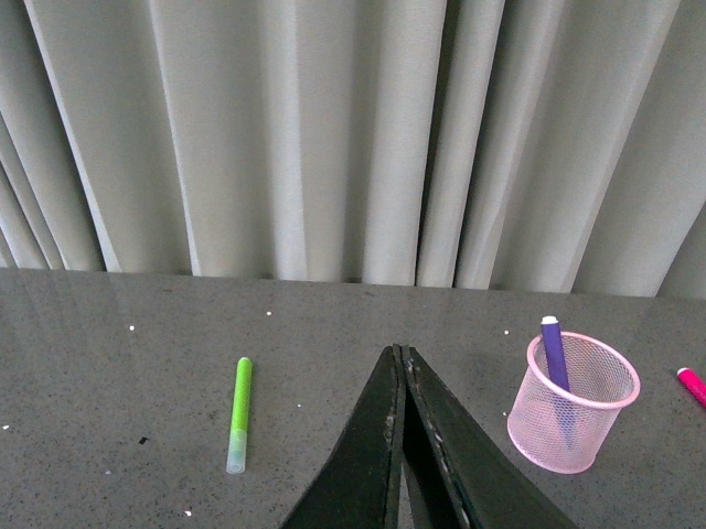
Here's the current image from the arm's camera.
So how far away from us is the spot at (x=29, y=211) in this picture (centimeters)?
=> 58.5
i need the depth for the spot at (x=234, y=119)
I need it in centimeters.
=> 54.9
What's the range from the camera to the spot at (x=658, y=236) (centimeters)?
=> 61.3
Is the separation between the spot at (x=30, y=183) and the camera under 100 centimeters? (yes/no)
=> Yes
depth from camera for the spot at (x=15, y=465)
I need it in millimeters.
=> 371
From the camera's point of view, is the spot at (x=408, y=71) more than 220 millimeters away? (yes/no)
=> Yes
